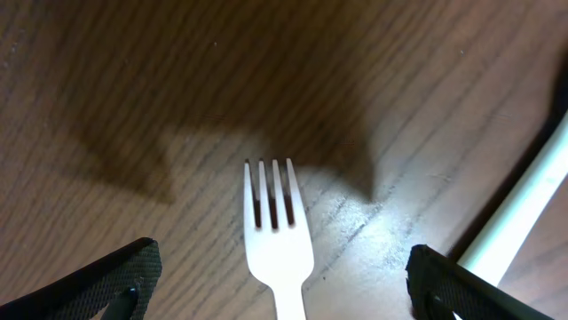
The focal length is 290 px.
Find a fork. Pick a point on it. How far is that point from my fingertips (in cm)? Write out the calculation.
Where the fingertips would meet: at (280, 264), depth ≈ 9.5 cm
Fork: at (277, 245), depth ≈ 11.8 cm
Forward = object depth − fingertip depth = 11.8 − 9.5 = 2.3 cm
Right of the fingertips ≈ -0.1 cm
Down from the fingertips ≈ 0.1 cm
Straight-line distance = √(forward² + right² + down²) = √(2.3² + (-0.1)² + 0.1²) = 2.3 cm
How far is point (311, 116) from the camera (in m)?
0.101
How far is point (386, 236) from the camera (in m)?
0.119
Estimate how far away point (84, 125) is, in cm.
10.2
